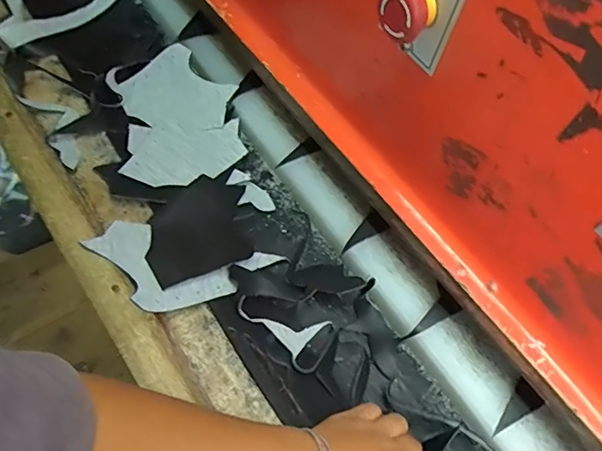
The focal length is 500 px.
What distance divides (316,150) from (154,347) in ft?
0.870

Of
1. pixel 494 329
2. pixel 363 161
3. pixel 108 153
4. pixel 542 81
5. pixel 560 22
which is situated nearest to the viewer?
pixel 560 22

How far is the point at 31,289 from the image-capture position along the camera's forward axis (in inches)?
48.88

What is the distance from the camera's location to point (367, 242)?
0.498m

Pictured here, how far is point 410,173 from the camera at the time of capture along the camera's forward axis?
443mm

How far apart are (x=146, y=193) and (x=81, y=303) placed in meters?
0.864

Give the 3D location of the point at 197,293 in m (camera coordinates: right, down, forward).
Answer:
(-0.096, 0.064, 0.466)

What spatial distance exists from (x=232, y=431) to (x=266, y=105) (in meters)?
0.359

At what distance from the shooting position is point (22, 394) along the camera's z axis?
247 mm

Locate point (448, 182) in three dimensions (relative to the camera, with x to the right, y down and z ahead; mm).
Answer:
(121, -35, 410)

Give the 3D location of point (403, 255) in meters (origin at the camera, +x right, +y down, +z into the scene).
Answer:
(0.104, 0.031, 0.506)

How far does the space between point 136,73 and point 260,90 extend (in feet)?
0.459

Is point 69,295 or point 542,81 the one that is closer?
point 542,81

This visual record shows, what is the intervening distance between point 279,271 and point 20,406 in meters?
0.296

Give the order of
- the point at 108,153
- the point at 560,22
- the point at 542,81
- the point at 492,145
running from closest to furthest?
the point at 560,22 < the point at 542,81 < the point at 492,145 < the point at 108,153

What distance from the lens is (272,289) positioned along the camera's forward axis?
49.1cm

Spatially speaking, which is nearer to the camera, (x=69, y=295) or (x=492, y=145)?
(x=492, y=145)

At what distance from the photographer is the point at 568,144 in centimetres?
30.3

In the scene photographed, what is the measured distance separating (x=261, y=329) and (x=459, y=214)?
0.206m

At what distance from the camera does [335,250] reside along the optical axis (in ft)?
1.740

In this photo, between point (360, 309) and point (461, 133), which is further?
point (360, 309)

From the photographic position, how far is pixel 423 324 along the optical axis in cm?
46.5

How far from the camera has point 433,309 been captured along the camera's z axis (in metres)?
0.475
